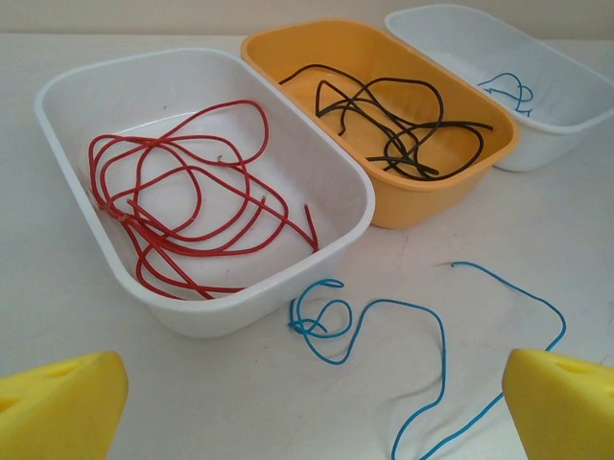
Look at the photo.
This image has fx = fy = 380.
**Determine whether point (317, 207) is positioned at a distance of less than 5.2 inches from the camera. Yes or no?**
No

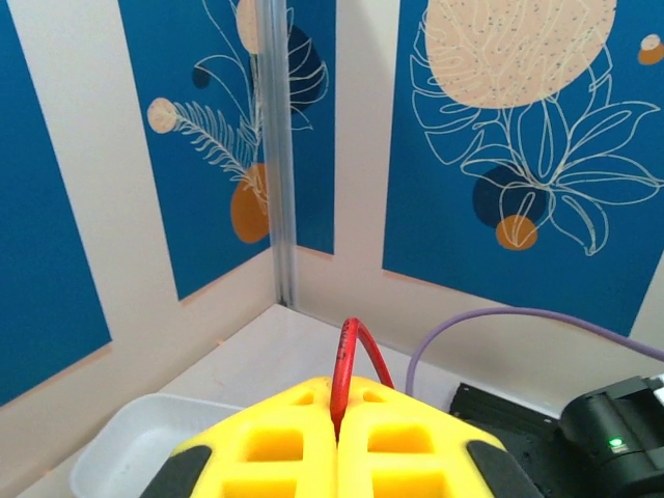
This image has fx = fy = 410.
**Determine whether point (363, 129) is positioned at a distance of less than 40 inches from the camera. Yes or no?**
Yes

